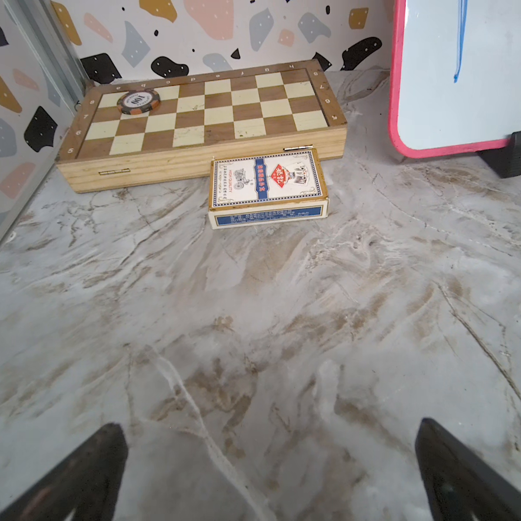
the pink-framed whiteboard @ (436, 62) lateral position vs fingertips (inches; use signs: + is left) = -4.5
required vertical gripper shift to the pink-framed whiteboard, wrist frame (inches; count up as positive) = 4.6
